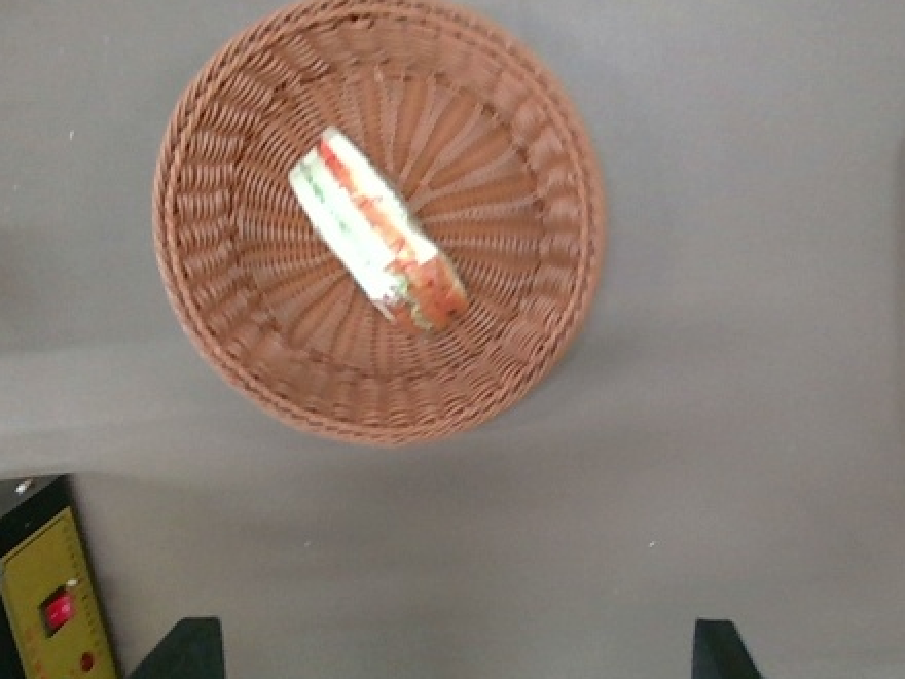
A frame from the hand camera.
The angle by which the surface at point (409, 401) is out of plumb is 33 degrees.
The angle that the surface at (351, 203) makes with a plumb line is 46 degrees.
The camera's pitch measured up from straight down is 12 degrees.
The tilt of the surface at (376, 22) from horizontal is 55 degrees.
